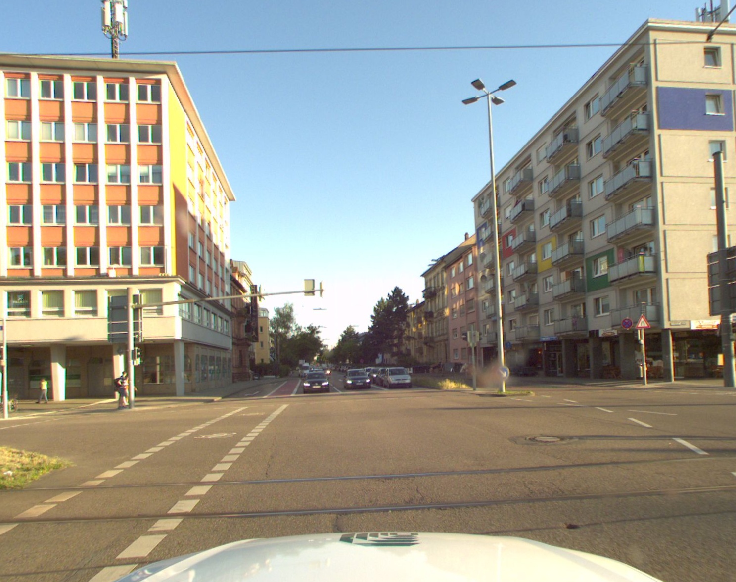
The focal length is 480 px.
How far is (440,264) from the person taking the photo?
7265 cm

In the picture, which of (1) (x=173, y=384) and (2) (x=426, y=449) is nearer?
(2) (x=426, y=449)

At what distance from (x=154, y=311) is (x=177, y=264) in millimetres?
4963

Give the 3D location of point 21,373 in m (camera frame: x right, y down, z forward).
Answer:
(-26.99, 6.43, 37.00)

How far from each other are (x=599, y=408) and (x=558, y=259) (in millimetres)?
28153

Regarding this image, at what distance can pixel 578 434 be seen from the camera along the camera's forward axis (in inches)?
327

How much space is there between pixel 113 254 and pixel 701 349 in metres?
40.6

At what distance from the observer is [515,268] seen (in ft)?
148

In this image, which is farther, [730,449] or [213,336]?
[213,336]

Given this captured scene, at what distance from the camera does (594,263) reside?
3496cm

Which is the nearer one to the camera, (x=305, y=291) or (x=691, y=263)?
(x=305, y=291)

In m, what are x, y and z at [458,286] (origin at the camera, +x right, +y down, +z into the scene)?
(12.26, -0.34, 65.63)

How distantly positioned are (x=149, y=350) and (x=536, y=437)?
36.9 metres

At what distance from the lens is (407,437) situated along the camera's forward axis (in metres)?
8.64

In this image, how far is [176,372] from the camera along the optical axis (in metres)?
34.3

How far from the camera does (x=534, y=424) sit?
959 cm

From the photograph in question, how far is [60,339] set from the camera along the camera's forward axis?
31.6 meters

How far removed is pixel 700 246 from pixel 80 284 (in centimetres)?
3871

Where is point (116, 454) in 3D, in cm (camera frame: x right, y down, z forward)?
(-442, 283, 819)

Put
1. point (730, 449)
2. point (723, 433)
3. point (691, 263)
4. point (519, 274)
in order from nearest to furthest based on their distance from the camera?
point (730, 449) → point (723, 433) → point (691, 263) → point (519, 274)

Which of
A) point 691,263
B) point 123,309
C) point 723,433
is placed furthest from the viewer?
point 691,263

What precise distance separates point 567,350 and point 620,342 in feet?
23.9

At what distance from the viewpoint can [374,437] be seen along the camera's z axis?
8.75 metres
